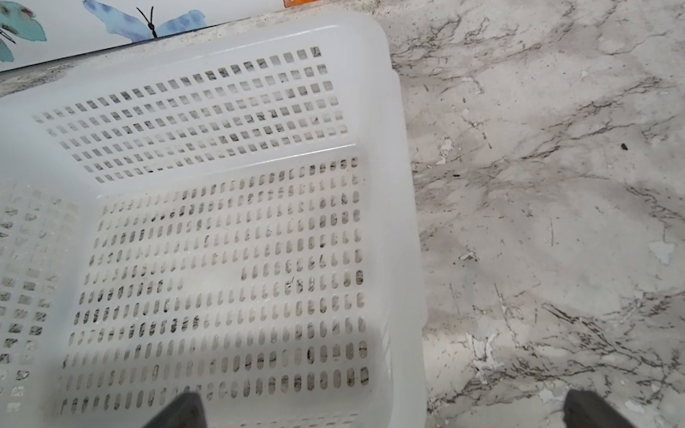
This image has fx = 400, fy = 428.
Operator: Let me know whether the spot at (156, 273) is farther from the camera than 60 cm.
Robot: no
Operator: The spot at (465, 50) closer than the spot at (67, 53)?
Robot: yes
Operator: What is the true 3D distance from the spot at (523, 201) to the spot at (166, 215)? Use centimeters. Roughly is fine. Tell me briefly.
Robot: Roughly 30 cm.
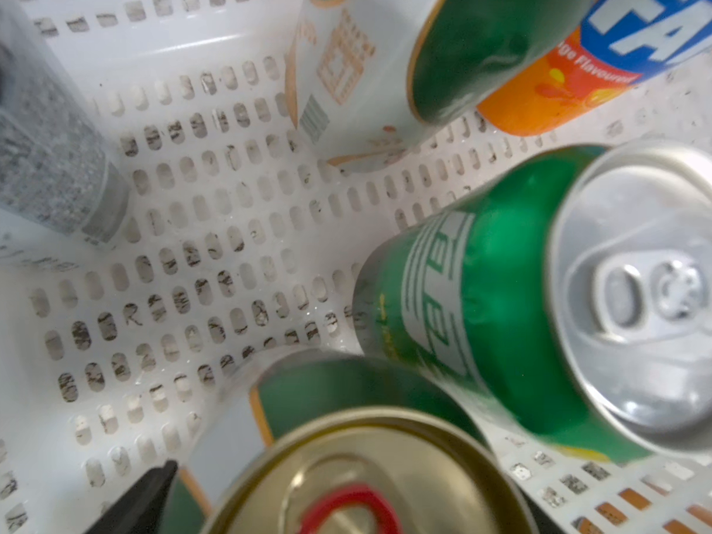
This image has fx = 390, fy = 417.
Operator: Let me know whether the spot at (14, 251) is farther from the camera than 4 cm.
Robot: yes
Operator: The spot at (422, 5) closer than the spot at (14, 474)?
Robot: yes
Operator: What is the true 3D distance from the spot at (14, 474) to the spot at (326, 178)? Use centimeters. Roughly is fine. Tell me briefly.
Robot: Roughly 15 cm.
